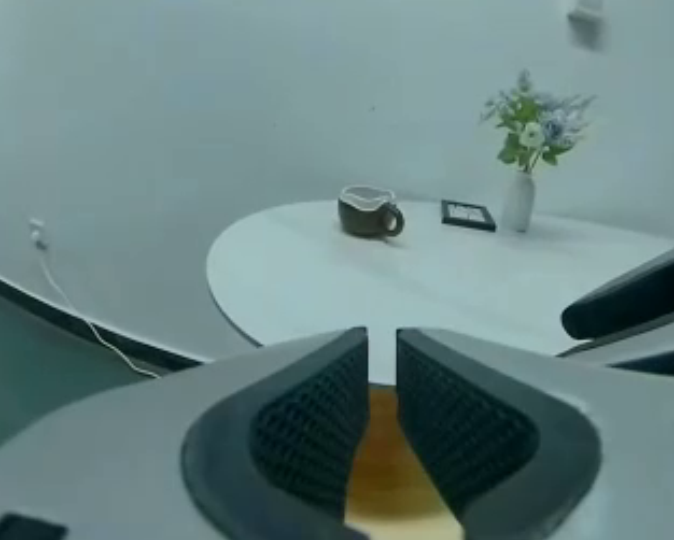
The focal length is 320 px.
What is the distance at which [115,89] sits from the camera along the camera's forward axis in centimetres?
78.8

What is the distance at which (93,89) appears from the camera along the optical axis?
0.799 meters

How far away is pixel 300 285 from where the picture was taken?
15.02 inches

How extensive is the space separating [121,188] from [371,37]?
86.8cm

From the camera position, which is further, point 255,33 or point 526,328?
point 255,33

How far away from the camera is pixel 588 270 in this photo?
1.501ft

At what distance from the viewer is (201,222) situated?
921 mm

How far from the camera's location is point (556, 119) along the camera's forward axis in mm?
410

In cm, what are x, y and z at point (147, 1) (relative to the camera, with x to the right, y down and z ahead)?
(-57.6, -71.1, 66.0)

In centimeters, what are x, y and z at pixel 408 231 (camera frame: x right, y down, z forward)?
(12.7, -6.7, 57.7)

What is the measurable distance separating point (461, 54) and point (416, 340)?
2.565 ft

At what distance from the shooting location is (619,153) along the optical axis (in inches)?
26.09

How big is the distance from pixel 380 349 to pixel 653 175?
3.276 feet

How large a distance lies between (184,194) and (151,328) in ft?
1.780

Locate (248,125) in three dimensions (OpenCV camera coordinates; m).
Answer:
(-0.237, -0.359, 0.775)

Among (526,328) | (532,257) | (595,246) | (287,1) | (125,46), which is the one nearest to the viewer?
(526,328)

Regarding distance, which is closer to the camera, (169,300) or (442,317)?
(442,317)

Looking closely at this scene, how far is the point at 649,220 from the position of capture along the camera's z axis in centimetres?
73.0

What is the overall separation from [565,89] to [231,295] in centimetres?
87.0

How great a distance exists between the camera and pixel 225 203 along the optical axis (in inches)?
34.68

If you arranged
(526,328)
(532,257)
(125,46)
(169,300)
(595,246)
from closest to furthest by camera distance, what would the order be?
1. (526,328)
2. (532,257)
3. (595,246)
4. (125,46)
5. (169,300)

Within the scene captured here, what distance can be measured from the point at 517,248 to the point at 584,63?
56.8cm

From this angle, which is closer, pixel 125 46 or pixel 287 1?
pixel 287 1
